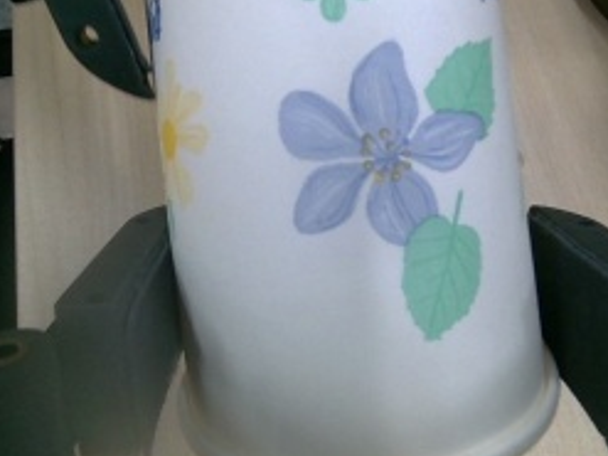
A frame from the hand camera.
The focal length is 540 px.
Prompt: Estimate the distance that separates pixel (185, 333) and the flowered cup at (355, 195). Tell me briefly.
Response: Pixel (185, 333) and the flowered cup at (355, 195) are 3.3 cm apart.

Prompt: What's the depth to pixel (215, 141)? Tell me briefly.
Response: By my estimate, pixel (215, 141) is 6.3 cm from the camera.

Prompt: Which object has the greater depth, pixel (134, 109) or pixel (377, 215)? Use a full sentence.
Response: Measured from the camera, the farther of pixel (134, 109) and pixel (377, 215) is pixel (134, 109).

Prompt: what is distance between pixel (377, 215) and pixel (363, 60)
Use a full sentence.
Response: Pixel (363, 60) lies at a distance from pixel (377, 215) of about 1.7 cm.

